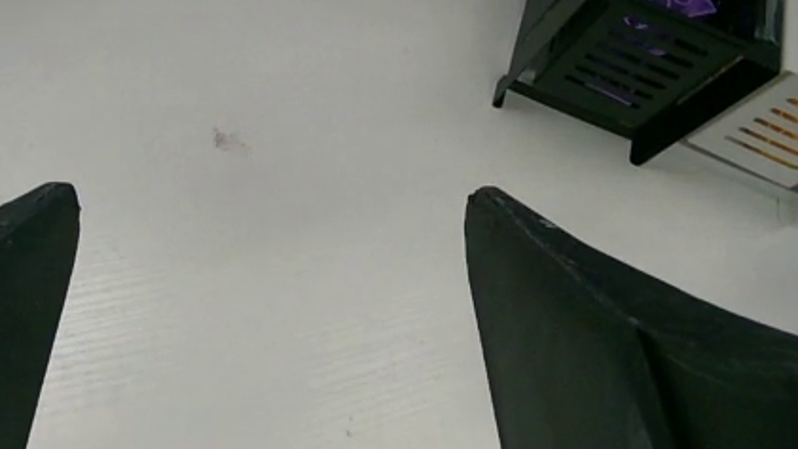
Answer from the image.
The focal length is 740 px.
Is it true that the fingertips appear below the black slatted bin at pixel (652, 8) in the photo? Yes.
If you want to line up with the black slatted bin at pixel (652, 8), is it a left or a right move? Right.
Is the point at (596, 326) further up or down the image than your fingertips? Down.
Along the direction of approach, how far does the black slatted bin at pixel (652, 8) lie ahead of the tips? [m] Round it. 0.20 metres.
